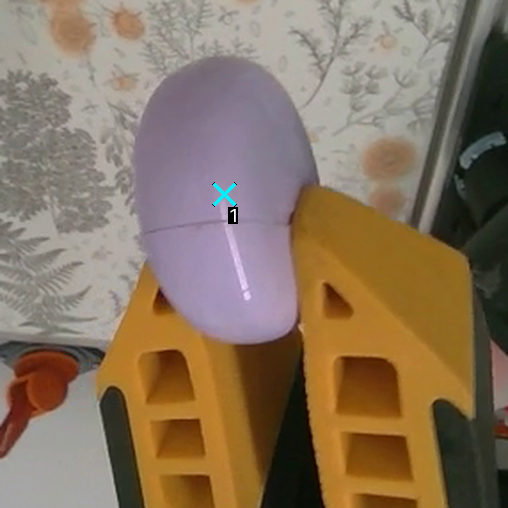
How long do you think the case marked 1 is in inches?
1.8 inches end to end.
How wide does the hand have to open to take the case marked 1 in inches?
1.0 inches or so.
